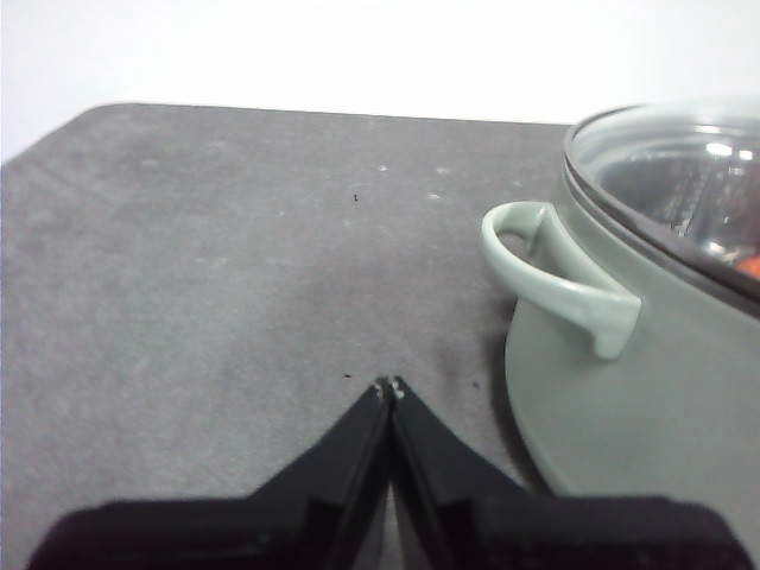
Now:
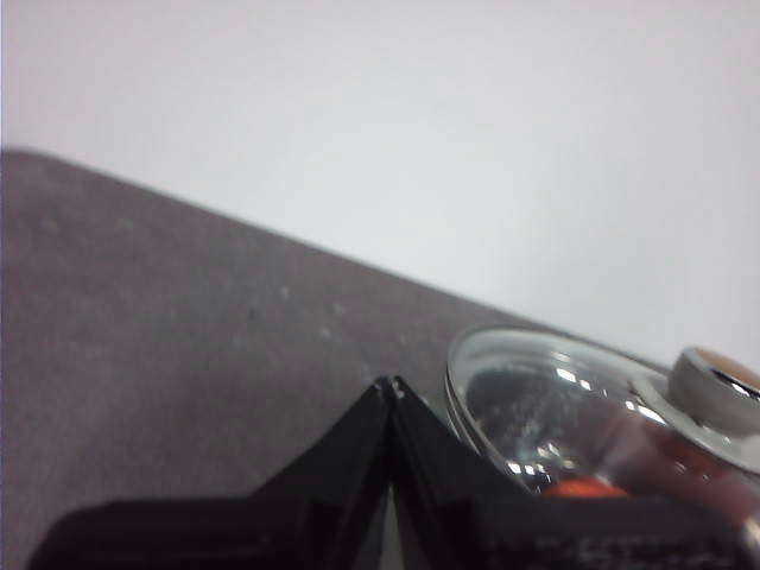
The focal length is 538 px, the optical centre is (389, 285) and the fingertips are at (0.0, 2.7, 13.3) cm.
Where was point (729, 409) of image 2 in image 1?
out of view
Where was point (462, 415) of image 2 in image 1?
[599, 201]
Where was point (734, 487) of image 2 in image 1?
out of view
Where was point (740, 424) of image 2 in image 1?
out of view
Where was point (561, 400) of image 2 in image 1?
[719, 182]
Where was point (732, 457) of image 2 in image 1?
out of view
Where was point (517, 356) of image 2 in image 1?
[652, 141]
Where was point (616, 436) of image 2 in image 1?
out of view
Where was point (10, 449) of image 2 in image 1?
[168, 355]
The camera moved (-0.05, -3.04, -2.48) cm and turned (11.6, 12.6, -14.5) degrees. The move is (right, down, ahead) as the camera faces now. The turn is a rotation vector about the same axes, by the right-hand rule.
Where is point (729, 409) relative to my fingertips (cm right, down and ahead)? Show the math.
In image 1: out of view, so can't triangulate
Depth ≈ 23.5 cm
Right of the camera = (x - centre x) · depth / focal length = (729 - 389) · 23.5 / 538 = 14.9 cm
Down from the camera = (y - centre y) · depth / focal length = (409 - 285) · 23.5 / 538 = 5.4 cm
From the fingertips = (right, down, depth) - fingertips = (14.9, 5.4, 23.5) - (0.0, 2.7, 13.3) = (14.9, 2.7, 10.2) cm
Is that point where the fingertips would close? no
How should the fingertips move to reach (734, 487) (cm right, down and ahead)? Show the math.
In image 1: out of view, so can't triangulate
Depth ≈ 23.6 cm
Right of the camera = (x - centre x) · depth / focal length = (734 - 389) · 23.6 / 538 = 15.1 cm
Down from the camera = (y - centre y) · depth / focal length = (487 - 285) · 23.6 / 538 = 8.9 cm
From the fingertips = (right, down, depth) - fingertips = (15.1, 8.9, 23.6) - (0.0, 2.7, 13.3) = (15.1, 6.2, 10.3) cm
Is that point where the fingertips would close? no
